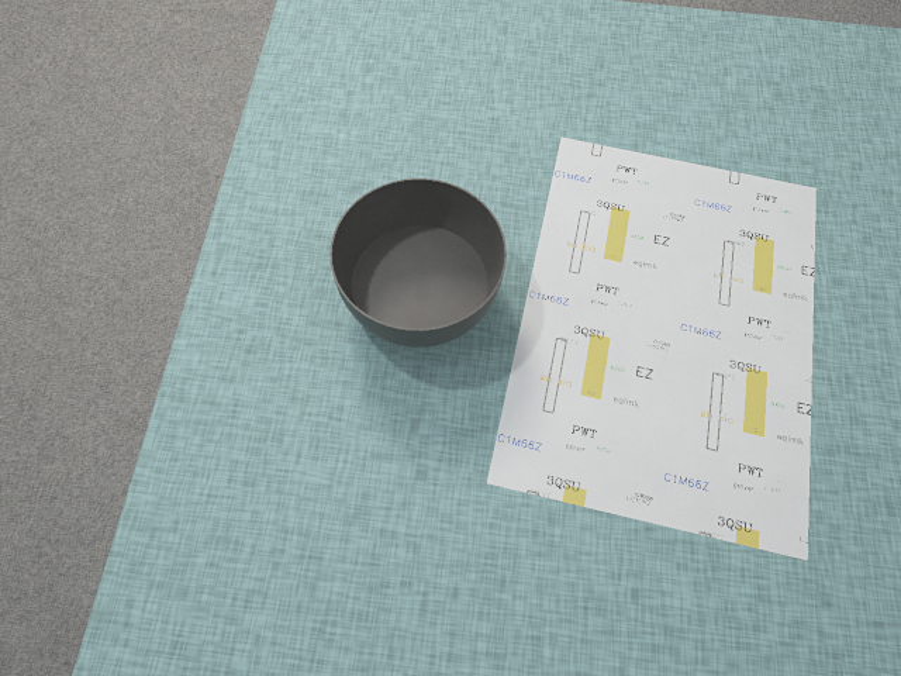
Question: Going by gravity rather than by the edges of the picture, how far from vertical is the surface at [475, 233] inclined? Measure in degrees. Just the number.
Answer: 16

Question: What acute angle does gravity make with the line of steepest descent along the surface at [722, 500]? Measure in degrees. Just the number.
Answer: 90

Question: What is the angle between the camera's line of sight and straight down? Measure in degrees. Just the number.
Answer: 24

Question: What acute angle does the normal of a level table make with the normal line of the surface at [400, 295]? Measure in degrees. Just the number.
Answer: 0

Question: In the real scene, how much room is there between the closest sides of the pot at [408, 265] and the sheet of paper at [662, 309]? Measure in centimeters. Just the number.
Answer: 2.9

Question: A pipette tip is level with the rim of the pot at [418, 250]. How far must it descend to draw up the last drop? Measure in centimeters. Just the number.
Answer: 4.6

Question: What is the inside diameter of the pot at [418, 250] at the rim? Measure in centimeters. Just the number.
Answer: 11.6

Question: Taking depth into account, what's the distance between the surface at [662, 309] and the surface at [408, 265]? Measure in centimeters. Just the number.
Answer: 19.1

